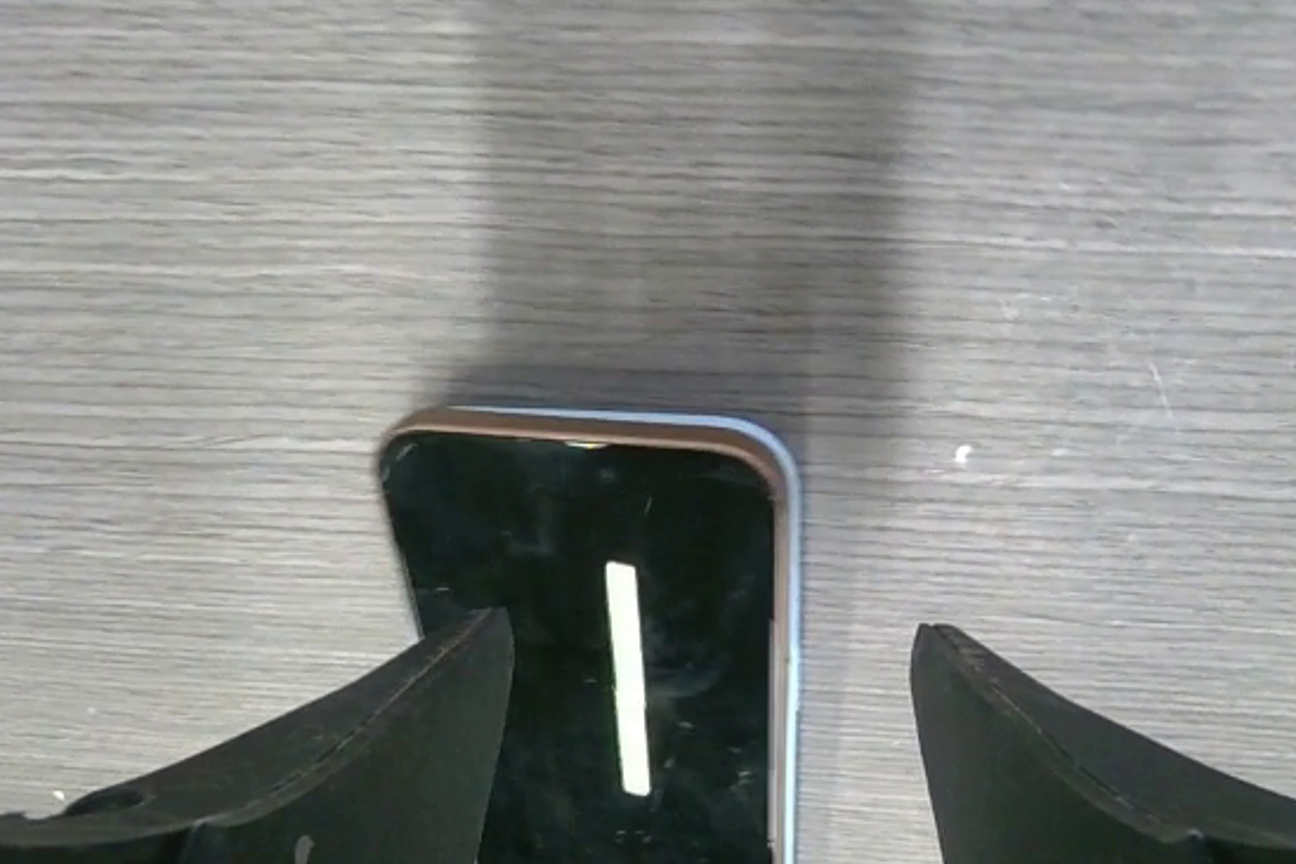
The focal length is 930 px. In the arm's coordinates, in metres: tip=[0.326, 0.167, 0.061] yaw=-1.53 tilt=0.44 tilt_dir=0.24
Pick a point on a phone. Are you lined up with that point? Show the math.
Phone: pixel (633, 537)
Where the gripper would land: (722, 564)
Error right in the picture ≈ -0.017 m
Error up in the picture ≈ 0.005 m
Picture right, in the arm's axes = (cos(yaw), sin(yaw)) = (cos(-1.53), sin(-1.53)) = (0.041, -0.999)
Picture up, in the arm's axes = (-sin(yaw), cos(yaw)) = (0.999, 0.041)
Move = error right × picture right + error up × picture up = -0.017 × (0.041, -0.999) + 0.005 × (0.999, 0.041) = (0.004, 0.017) m
New position = tip + move = (0.326, 0.167) + (0.004, 0.017) = (0.330, 0.184) m
Length of the move = √(0.004² + 0.017²) = 0.017 m
Lined up (within 0.02 m)? 0.017 < 0.02, so yes
